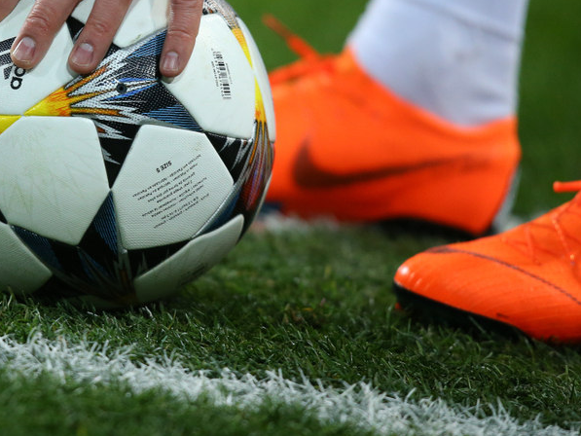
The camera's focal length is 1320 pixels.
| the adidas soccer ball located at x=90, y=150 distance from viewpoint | 728 mm. |
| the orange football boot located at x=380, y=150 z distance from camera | 1064 mm. |
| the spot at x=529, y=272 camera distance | 825 mm. |
